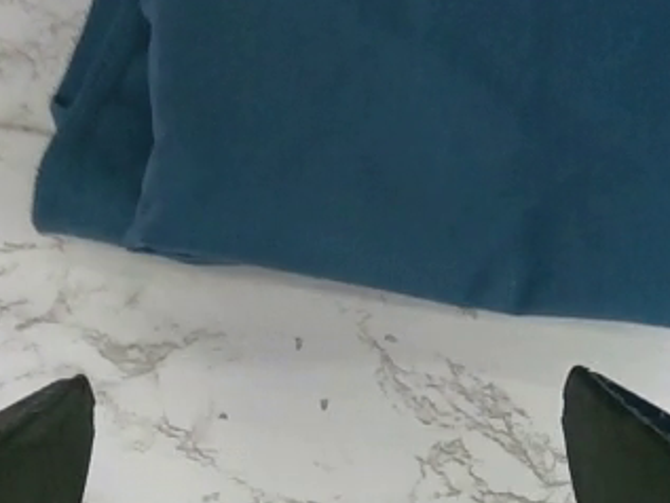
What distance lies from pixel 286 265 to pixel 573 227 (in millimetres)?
85

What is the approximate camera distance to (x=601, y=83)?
0.759 feet

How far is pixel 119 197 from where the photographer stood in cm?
27.8

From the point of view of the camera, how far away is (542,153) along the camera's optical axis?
0.237m

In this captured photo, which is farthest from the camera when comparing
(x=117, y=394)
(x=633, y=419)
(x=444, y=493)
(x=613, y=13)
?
(x=117, y=394)

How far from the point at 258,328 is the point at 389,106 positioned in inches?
3.64

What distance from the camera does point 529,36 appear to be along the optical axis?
0.236 metres

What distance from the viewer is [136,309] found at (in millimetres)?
297

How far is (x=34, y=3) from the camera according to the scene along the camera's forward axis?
0.297m

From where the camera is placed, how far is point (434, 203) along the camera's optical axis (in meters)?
0.244

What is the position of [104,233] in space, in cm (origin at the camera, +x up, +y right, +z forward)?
(0.6, -7.8, 28.2)

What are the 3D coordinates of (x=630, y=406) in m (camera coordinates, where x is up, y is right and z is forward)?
(-0.024, 0.045, 0.124)

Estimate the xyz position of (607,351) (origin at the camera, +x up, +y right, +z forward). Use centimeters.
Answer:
(-3.2, 8.8, 26.6)

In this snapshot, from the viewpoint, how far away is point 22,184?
30.3 cm

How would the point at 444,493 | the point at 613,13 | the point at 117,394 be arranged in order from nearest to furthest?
the point at 613,13 → the point at 444,493 → the point at 117,394

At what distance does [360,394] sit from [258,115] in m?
0.101

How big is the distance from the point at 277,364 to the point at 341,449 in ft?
0.121

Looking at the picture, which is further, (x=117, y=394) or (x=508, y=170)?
(x=117, y=394)

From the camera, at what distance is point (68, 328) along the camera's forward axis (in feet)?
0.994

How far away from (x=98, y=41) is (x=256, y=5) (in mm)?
72

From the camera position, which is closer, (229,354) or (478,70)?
(478,70)

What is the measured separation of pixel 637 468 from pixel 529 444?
165mm

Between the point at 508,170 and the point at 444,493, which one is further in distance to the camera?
the point at 444,493
